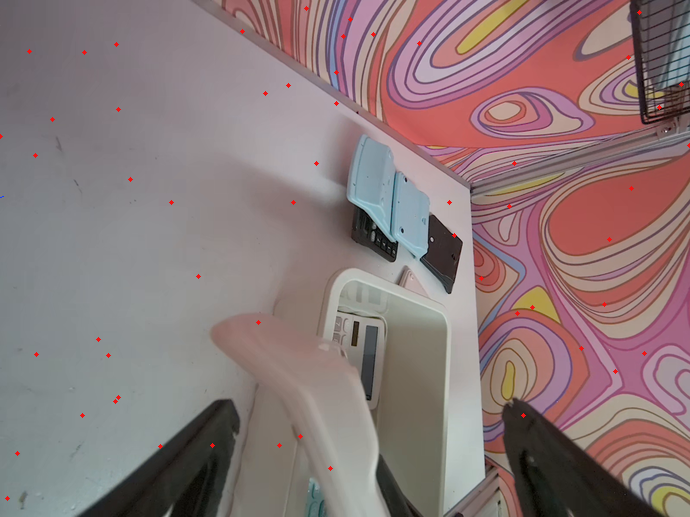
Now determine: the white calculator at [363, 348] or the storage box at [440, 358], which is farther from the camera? the white calculator
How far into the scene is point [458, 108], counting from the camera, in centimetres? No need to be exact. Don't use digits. fifty-six centimetres
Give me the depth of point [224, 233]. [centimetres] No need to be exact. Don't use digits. thirty-five centimetres
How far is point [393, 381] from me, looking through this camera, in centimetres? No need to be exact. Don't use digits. forty-five centimetres
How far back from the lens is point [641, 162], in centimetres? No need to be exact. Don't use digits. fifty-nine centimetres
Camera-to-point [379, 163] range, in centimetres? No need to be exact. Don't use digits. forty-five centimetres
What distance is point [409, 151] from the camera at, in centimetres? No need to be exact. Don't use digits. sixty-three centimetres
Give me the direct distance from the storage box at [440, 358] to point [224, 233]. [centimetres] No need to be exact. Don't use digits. thirty-one centimetres
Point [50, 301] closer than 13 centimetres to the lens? nope
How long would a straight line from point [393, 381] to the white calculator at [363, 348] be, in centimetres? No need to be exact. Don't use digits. seven centimetres
